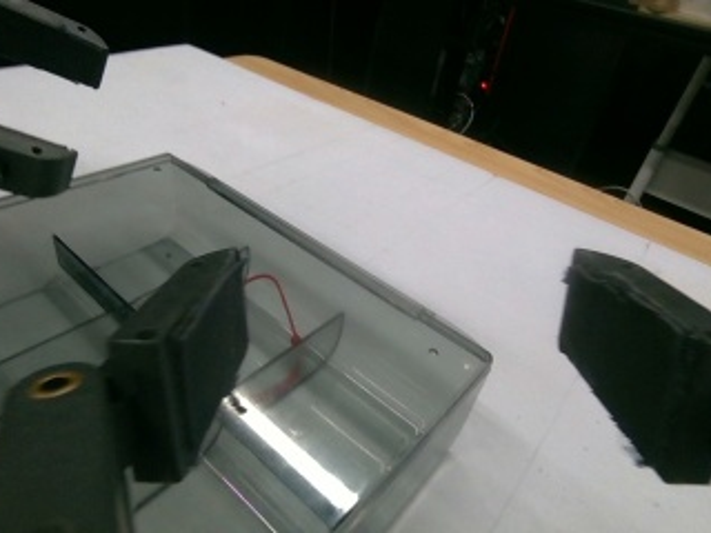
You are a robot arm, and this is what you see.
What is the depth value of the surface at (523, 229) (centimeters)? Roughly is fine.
32 cm.
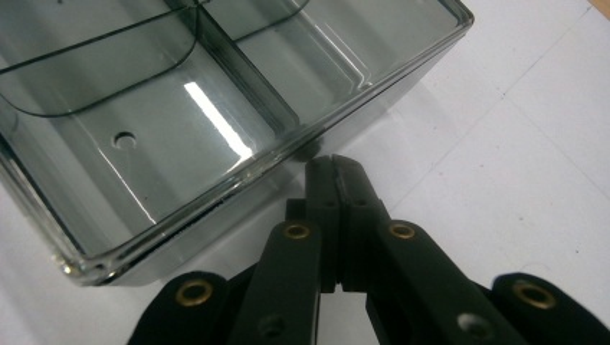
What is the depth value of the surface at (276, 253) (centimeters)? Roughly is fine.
6 cm.
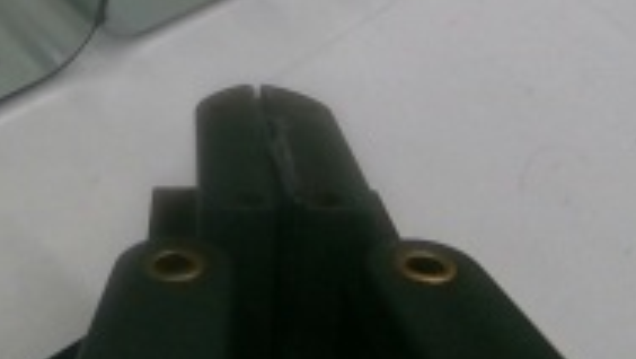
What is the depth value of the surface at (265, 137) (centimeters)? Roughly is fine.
10 cm.
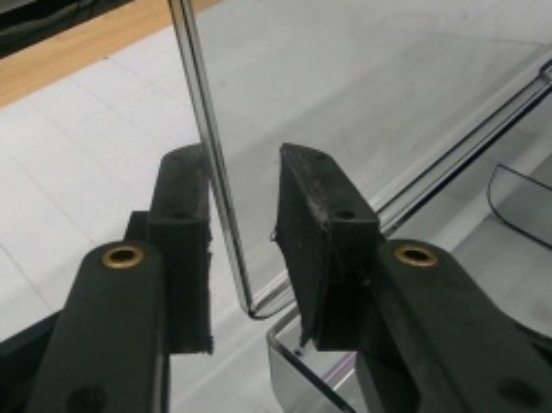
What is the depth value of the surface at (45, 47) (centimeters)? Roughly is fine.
35 cm.
